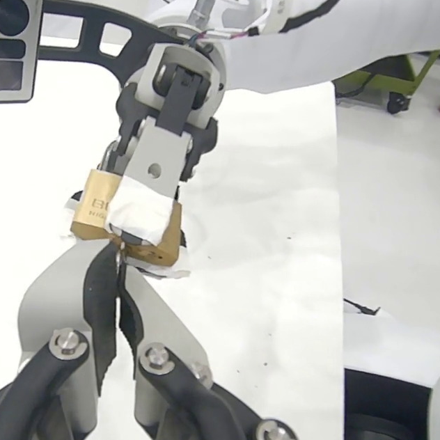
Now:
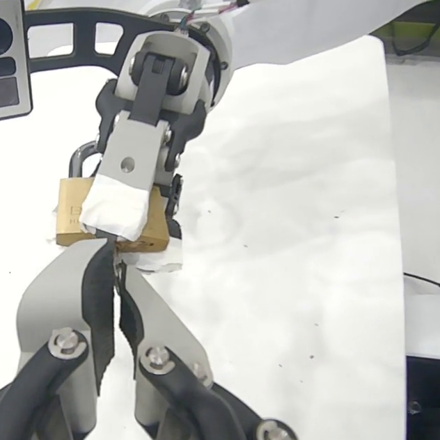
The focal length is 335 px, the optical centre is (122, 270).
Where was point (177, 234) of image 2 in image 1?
[183, 243]
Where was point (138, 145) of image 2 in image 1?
[165, 153]
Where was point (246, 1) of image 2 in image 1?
[257, 32]
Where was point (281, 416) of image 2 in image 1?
hidden
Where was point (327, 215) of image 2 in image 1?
[281, 235]
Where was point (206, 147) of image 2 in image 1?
hidden
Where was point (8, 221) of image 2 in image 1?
out of view
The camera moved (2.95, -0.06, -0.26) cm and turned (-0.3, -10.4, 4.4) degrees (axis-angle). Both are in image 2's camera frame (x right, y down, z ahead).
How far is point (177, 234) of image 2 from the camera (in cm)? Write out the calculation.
In image 1: (183, 243)
Lens distortion: small
Without the rotation = (183, 243) rotated by (0.3, 10.4, -4.4) degrees = (246, 233)
Disparity in x = 246 - 177 = 69 px
Pixels from centre = 246 - 122 = 124 px
Depth = (focal length * move right - pixels from centre * move ahead) / disparity = (335 * 2.95 - 124 * (-0.26)) / 69 = (988.25 - (-32.24)) / 69 = 1020.49 / 69 = 14.8 cm
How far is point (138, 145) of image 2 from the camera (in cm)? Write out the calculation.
In image 1: (165, 153)
Lens distortion: small
Without the rotation = (165, 153) rotated by (0.3, 10.4, -4.4) degrees = (219, 141)
Disparity in x = 219 - 138 = 81 px
Pixels from centre = 219 - 122 = 97 px
Depth = (focal length * move right - pixels from centre * move ahead) / disparity = (335 * 2.95 - 97 * (-0.26)) / 81 = (988.25 - (-25.22)) / 81 = 1013.47 / 81 = 12.5 cm
